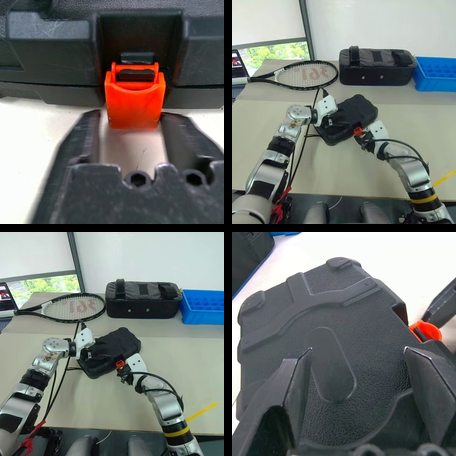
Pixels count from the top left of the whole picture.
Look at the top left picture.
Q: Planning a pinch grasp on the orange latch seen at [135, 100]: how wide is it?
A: 1.0 inches
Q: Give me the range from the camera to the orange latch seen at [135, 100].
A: 3.3 inches
